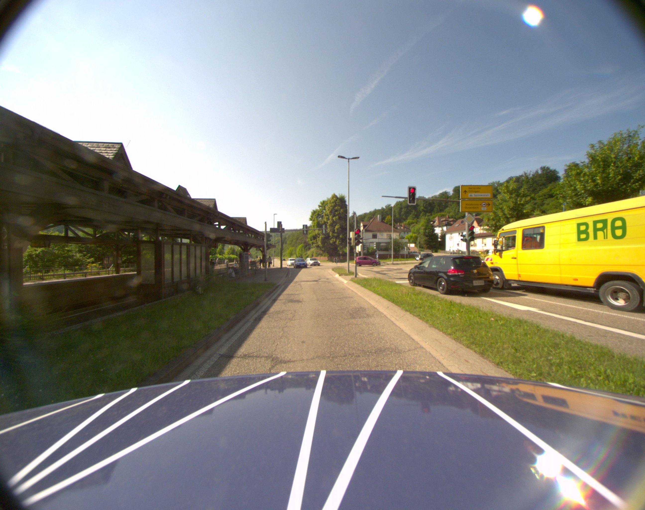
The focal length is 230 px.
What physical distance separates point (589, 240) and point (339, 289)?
8.64 m

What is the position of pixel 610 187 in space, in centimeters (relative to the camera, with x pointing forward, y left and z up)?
(1271, -1611, 390)

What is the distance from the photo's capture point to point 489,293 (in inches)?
320

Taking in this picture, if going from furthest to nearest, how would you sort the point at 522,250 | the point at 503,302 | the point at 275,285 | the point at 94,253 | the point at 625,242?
1. the point at 94,253
2. the point at 275,285
3. the point at 522,250
4. the point at 503,302
5. the point at 625,242

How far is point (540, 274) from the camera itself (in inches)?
293

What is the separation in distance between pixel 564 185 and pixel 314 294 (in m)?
18.7

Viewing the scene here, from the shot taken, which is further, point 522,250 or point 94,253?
point 94,253

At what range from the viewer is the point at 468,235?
60.6m

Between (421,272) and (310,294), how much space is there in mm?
4998

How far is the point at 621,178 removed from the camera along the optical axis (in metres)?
12.7

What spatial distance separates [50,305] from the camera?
10392 mm

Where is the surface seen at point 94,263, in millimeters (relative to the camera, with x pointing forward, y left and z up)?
(27546, 27877, -774)

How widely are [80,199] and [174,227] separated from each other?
3384 mm

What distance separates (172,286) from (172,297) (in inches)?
16.4

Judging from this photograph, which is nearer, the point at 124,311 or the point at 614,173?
the point at 124,311

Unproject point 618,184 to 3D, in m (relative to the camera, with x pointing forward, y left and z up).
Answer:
(12.96, -16.82, 4.16)

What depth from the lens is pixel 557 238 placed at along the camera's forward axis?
696 cm

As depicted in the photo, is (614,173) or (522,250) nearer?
(522,250)

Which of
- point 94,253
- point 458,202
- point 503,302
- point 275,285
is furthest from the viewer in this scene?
point 94,253

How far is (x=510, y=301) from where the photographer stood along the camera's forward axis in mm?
7506

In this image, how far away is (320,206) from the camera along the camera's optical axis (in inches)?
2501

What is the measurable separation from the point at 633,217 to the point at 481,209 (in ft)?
38.4

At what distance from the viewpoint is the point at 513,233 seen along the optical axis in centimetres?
851
